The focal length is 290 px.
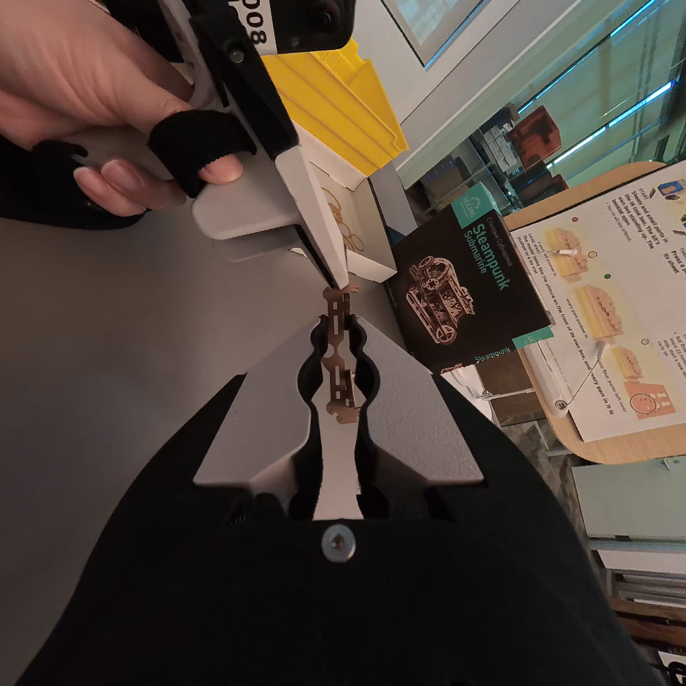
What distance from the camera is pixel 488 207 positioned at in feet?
1.11

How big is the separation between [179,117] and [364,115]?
1.147ft

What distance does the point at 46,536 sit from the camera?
0.13m

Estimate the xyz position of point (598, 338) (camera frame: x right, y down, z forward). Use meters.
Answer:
(0.311, -0.006, 0.350)

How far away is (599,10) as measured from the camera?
2.28 meters

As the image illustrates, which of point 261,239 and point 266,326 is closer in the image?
point 261,239

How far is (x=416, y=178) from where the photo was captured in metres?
3.27

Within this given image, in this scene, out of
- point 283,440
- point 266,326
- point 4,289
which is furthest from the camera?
point 266,326

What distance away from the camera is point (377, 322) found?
0.39 metres

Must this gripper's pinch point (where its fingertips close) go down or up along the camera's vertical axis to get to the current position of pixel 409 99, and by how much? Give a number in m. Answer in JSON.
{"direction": "up", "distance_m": 2.402}

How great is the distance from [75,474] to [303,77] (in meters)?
0.41

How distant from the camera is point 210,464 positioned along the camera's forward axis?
0.221ft

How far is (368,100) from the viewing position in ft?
1.62

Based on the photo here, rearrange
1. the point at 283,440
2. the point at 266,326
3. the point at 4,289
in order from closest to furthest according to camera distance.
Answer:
the point at 283,440, the point at 4,289, the point at 266,326

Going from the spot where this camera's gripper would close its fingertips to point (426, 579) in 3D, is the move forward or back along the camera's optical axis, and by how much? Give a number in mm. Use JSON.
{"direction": "back", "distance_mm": 107}

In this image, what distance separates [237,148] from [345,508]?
0.850ft

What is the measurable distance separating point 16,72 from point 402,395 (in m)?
0.19

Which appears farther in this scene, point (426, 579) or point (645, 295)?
point (645, 295)

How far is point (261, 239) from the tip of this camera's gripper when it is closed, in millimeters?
64

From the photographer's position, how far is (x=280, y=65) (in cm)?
30.7

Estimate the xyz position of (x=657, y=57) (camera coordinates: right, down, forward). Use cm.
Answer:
(348.8, -316.3, 318.7)

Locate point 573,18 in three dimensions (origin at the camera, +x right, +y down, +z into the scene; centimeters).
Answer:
(184.9, -259.6, 230.4)

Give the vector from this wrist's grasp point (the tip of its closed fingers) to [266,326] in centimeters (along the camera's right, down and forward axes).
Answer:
(-6.7, -0.2, 10.4)

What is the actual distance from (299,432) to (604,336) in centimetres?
42.8

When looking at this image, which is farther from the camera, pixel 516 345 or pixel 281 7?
pixel 516 345

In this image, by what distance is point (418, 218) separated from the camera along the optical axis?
10.968 feet

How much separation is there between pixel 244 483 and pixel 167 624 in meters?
0.02
